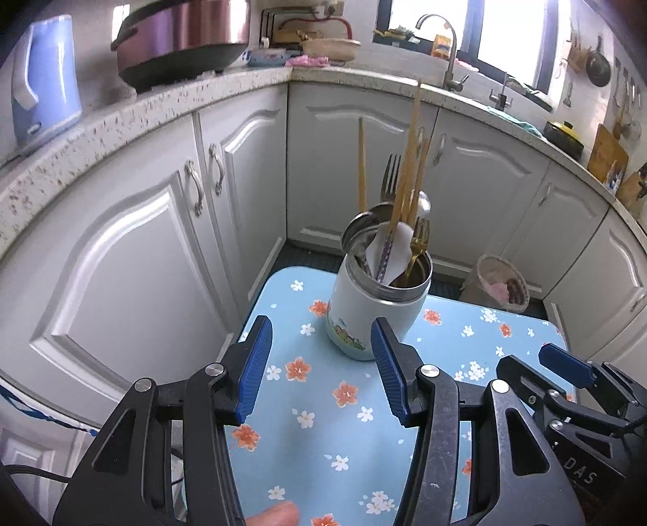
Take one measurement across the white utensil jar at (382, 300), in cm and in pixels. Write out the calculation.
True size ≈ 8.9 cm
Edge pixels: (335, 280), (417, 316)
Size in the image = √((417 - 335)² + (316 - 280)²) = 90 px
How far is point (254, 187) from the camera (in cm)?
63.5
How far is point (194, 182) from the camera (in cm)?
36.8
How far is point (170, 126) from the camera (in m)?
0.266
